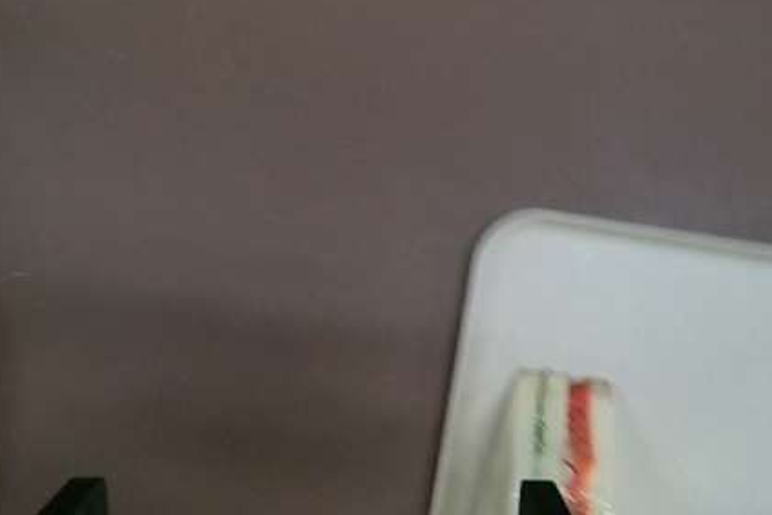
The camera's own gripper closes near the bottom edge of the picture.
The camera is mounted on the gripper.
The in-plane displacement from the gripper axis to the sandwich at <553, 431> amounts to 0.105 m right and 0.064 m down.
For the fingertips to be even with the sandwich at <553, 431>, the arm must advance 0.183 m.
